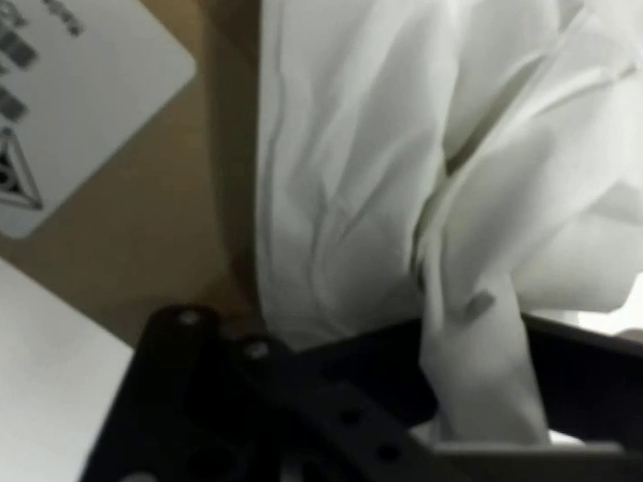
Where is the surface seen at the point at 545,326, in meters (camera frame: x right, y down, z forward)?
(0.044, 0.017, 0.128)

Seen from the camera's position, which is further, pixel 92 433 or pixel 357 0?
pixel 92 433

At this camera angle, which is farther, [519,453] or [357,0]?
[357,0]

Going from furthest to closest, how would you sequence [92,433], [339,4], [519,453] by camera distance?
[92,433], [339,4], [519,453]

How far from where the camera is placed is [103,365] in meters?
0.214

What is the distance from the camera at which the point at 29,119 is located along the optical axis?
0.119m

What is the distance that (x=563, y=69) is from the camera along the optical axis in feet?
0.418

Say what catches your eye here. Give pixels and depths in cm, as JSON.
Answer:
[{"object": "paper towel", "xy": [502, 155], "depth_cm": 12.8}]

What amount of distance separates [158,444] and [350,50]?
0.249 ft

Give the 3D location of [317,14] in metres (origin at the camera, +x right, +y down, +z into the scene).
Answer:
(-0.001, -0.042, 0.119)

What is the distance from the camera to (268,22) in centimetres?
11.9

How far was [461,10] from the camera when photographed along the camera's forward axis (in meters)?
0.127

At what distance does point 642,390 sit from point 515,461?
0.042m

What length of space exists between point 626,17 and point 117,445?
125 mm

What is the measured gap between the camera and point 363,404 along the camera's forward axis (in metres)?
0.093

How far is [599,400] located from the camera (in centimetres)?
12.4

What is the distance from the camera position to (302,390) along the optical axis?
100 millimetres
